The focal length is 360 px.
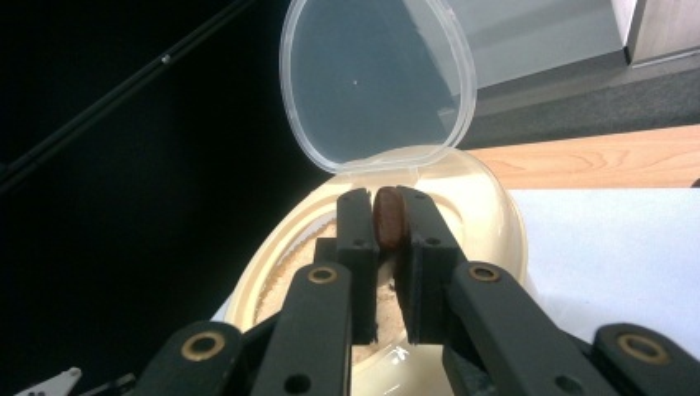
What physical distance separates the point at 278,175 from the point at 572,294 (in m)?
1.24

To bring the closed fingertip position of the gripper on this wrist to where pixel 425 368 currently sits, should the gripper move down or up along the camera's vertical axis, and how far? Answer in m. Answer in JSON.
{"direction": "down", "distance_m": 0.059}

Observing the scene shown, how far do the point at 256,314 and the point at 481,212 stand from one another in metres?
0.16

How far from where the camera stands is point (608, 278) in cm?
26.6

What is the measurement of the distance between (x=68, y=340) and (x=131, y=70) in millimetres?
824

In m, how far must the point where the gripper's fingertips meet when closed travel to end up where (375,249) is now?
0.03

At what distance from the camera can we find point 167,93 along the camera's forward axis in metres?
1.15

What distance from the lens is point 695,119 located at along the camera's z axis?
3.838 ft

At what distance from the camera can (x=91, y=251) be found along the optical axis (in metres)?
1.06

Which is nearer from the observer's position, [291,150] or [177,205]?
[177,205]

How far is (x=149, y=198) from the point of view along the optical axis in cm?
114.5

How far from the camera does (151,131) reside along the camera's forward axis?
1131 millimetres

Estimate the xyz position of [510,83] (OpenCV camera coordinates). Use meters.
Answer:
(0.878, -0.625, 1.928)

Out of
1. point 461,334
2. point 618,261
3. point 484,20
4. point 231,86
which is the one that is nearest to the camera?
point 461,334

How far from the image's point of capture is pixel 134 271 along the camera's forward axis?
44.68 inches

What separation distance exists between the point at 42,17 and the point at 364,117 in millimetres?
1170

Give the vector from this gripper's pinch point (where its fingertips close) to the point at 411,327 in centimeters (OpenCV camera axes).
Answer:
(0.5, 2.1, -3.0)

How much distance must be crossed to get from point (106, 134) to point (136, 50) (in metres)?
0.28

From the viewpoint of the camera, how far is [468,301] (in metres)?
0.07

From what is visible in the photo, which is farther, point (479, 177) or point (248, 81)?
point (248, 81)

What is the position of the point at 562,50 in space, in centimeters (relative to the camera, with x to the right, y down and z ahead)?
(102.6, -71.4, 170.8)

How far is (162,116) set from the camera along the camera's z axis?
1147 mm

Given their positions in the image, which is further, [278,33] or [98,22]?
[278,33]

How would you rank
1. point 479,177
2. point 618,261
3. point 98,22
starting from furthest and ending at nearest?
point 98,22
point 618,261
point 479,177

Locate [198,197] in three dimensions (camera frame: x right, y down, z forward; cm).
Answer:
(-51.8, -0.6, 123.7)

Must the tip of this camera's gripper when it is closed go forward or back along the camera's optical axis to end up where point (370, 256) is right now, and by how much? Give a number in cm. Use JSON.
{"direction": "back", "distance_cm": 3.2}

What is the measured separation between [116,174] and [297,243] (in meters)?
1.05
